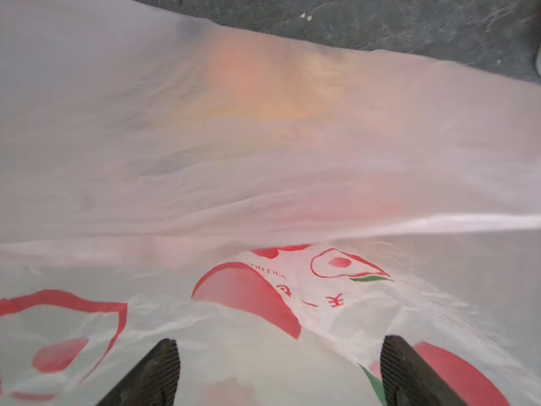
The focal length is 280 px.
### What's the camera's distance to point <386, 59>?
approx. 299 millimeters

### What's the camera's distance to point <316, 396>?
approx. 254 millimeters

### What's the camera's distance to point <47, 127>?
approx. 284 millimeters

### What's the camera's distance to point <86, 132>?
approx. 286 millimeters

